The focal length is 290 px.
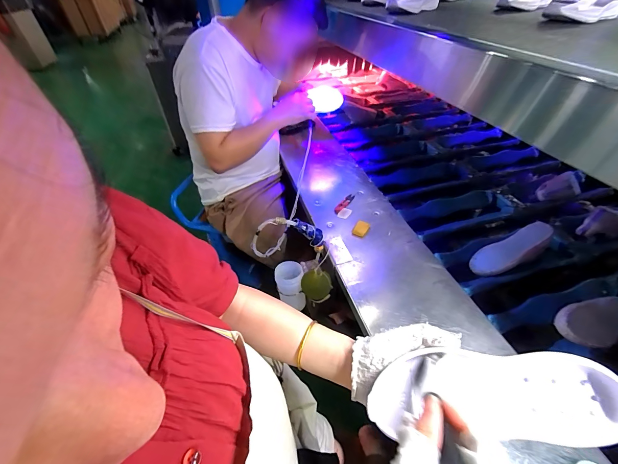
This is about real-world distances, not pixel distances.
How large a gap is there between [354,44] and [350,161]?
0.361 m

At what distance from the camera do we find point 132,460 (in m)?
0.174

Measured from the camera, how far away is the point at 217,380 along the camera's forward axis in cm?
23.2

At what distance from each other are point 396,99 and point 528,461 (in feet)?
5.880

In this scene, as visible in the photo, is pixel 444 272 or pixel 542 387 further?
pixel 444 272

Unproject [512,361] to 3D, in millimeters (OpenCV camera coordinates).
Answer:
(203, 129, 287)

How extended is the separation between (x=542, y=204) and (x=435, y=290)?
61.4cm

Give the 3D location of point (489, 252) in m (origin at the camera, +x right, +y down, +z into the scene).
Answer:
(0.467, 0.054, 0.743)

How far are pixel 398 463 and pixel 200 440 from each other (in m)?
0.143

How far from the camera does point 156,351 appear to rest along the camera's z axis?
0.208 metres

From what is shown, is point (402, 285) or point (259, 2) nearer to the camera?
point (402, 285)

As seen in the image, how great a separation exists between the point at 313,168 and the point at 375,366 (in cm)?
81.2

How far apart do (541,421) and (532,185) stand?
97.7 cm

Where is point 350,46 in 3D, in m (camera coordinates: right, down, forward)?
(0.125, -0.559, 0.863)

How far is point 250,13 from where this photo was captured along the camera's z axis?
2.754 feet

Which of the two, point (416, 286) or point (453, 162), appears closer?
point (416, 286)

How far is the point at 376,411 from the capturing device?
291mm

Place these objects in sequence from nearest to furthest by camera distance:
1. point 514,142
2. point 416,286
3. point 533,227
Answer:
point 416,286
point 533,227
point 514,142

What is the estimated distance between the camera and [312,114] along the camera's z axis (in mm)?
929

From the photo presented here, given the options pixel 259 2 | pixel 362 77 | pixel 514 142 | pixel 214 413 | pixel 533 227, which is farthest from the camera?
pixel 362 77

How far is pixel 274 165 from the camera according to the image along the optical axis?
109.4 cm

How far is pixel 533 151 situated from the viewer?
1.206 metres

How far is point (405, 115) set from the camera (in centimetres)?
147.0
